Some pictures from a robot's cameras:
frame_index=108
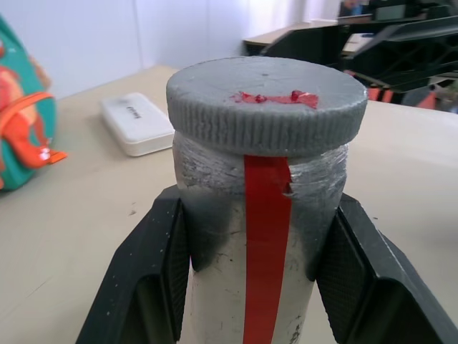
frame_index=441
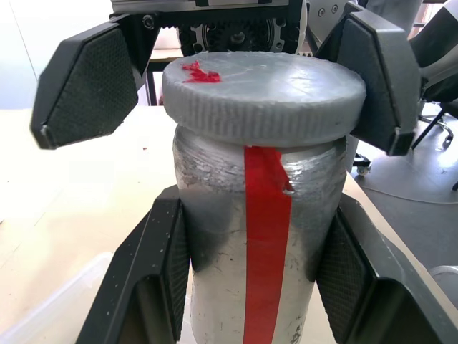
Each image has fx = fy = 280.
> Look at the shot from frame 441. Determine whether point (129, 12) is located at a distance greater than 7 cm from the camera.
Yes.
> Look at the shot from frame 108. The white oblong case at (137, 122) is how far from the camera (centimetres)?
About 45.1 cm.
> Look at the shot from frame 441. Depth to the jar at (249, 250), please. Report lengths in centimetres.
I'd estimate 6.8 cm.
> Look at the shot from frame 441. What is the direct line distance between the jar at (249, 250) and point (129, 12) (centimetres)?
Somewhere around 9.3 cm.
